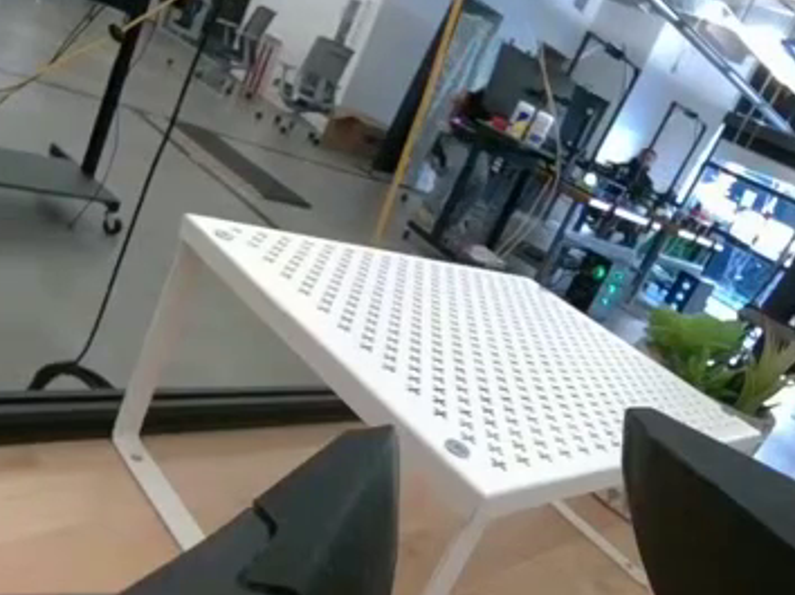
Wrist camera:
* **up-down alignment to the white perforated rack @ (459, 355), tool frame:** 8.9 cm down
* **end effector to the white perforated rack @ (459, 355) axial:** 23.4 cm
